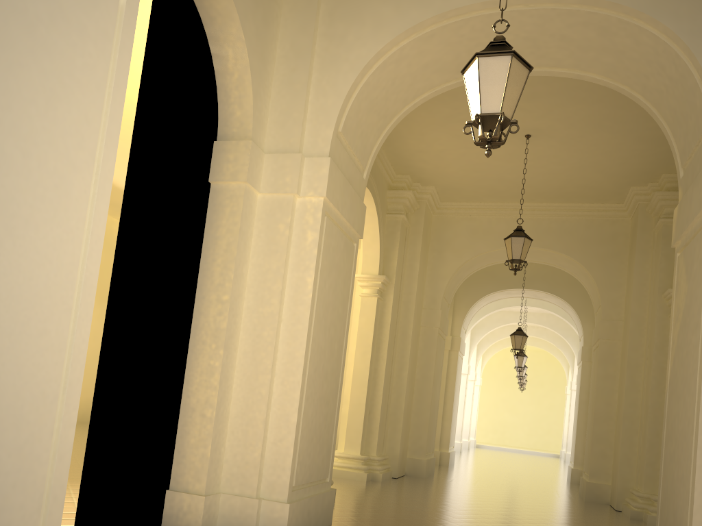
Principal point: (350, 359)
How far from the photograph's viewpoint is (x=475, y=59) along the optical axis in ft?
13.6

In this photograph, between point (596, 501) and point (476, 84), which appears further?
point (596, 501)

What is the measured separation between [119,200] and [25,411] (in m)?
16.5

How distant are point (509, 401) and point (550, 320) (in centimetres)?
1362

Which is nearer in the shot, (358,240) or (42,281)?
(42,281)

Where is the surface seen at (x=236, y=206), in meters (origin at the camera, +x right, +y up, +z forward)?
(-1.15, 1.54, 6.07)

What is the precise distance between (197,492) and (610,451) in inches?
399

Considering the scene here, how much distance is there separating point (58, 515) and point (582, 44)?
6649 millimetres

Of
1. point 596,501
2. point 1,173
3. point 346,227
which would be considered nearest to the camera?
point 1,173

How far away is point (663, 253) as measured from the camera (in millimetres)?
11508

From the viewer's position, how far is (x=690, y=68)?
5565 millimetres

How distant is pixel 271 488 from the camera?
6058mm

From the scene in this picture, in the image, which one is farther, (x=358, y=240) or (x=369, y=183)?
(x=369, y=183)

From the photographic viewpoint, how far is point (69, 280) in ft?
9.76

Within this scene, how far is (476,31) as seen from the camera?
6.44 meters

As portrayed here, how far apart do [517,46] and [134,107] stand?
7.86 meters

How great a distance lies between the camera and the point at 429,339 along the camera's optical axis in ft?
47.2

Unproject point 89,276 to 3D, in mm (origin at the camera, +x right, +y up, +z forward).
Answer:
(-1351, 426, 3102)

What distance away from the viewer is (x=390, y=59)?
255 inches

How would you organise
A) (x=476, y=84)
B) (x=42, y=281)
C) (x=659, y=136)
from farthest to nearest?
(x=659, y=136) > (x=476, y=84) > (x=42, y=281)

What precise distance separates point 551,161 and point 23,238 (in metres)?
10.9

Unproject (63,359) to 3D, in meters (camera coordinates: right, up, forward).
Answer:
(-1.43, -0.01, 2.98)

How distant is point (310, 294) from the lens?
617 cm
